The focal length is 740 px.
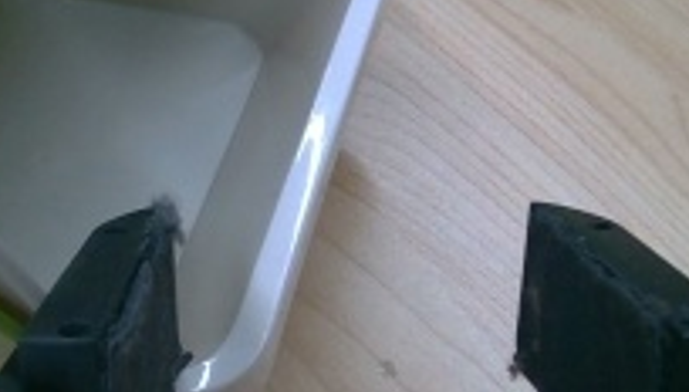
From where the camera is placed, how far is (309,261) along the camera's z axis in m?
0.194

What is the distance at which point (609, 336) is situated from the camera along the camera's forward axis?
0.082 m

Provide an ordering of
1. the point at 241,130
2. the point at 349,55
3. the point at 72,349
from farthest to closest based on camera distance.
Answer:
the point at 241,130, the point at 349,55, the point at 72,349

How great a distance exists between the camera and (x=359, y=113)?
0.221 meters

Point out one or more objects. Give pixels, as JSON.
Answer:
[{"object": "white inner drawer", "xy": [315, 157]}]

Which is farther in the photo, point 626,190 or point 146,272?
point 626,190

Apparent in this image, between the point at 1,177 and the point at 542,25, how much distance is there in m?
0.172

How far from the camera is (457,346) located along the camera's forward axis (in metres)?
0.183

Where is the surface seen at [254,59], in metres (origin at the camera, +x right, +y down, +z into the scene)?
(-0.028, -0.042, 0.223)

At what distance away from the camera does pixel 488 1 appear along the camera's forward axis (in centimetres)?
24.6

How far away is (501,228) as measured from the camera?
0.660 feet

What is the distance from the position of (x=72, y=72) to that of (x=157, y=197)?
5.4 cm

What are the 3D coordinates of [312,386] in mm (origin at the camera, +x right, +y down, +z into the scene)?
(-8, 46, 176)

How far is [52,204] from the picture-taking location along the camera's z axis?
0.643ft

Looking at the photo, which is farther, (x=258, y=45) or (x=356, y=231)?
(x=258, y=45)

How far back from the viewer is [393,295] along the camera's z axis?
0.190 meters

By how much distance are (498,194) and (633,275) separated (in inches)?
4.92

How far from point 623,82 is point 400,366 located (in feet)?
0.374
